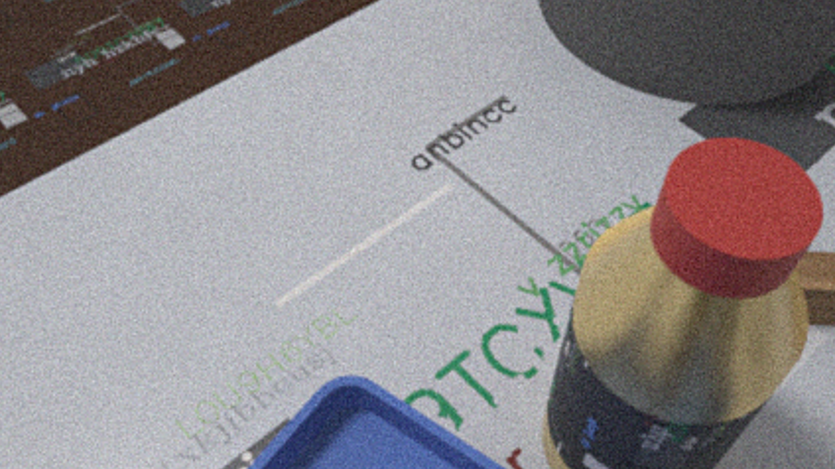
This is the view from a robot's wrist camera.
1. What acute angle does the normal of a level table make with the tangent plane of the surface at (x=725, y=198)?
90°
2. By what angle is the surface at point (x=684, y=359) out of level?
61°
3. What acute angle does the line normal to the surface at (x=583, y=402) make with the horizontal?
0°
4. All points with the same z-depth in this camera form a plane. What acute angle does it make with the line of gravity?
52°
